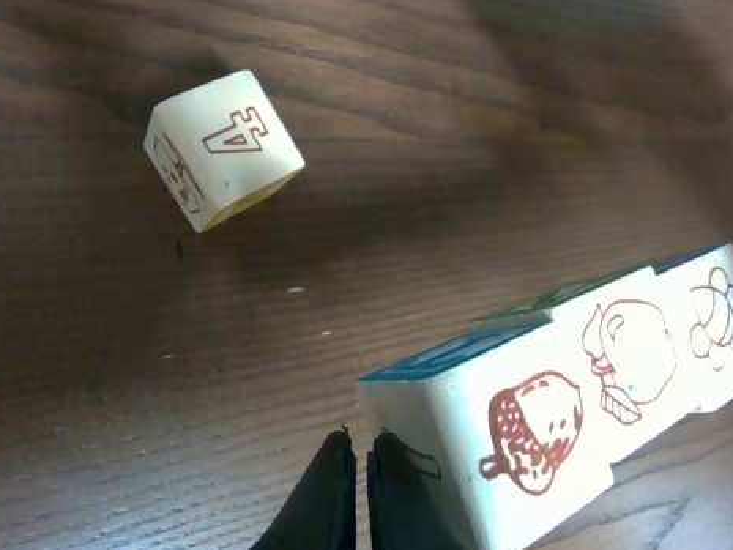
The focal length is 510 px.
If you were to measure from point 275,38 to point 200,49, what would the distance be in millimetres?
27

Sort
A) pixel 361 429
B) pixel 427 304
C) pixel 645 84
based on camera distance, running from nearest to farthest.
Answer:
pixel 361 429
pixel 427 304
pixel 645 84

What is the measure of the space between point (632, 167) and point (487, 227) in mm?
112

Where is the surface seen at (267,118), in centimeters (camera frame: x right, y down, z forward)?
(-2.7, -4.3, 14.0)

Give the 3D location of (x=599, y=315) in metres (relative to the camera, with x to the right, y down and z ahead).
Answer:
(0.047, 0.008, 0.103)

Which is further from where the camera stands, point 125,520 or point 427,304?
point 427,304

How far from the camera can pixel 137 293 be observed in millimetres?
146

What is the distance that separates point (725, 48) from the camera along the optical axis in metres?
0.339

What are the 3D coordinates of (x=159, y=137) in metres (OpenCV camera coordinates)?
(-0.055, -0.036, 0.135)

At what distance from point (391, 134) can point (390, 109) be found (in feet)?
0.034

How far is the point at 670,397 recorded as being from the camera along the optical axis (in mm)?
106

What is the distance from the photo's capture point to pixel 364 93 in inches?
7.65

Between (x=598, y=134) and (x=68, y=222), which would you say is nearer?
(x=68, y=222)

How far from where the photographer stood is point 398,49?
0.206 metres

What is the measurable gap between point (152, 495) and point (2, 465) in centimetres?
3.7

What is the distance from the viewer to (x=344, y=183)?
0.604 ft

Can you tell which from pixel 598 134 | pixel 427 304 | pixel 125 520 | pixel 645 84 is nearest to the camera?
pixel 125 520

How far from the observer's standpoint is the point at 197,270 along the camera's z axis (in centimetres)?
15.5

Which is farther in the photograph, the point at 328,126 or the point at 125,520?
the point at 328,126

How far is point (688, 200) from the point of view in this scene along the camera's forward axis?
0.290 meters

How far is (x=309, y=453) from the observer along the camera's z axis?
6.43 inches

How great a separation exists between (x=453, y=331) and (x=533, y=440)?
0.360ft

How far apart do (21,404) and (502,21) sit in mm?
240
